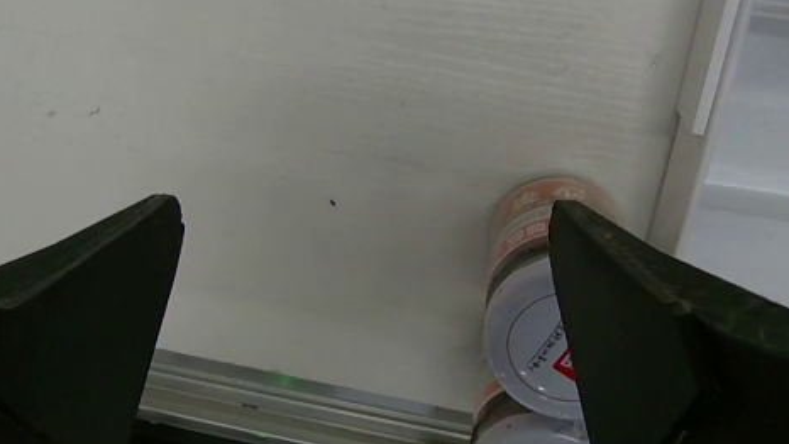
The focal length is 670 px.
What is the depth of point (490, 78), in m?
0.305
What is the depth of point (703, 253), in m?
0.305
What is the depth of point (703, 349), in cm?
7.6
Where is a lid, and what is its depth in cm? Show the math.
Location: (527, 353)
Edges: (509, 274), (541, 413)
Size in pixels = sqrt((541 - 509)^2 + (413 - 274)^2) = 143 px
Physical size: about 5.3 cm
Depth = focal length * physical size / size in pixels = 670 * 5.3 / 143 = 24.8 cm
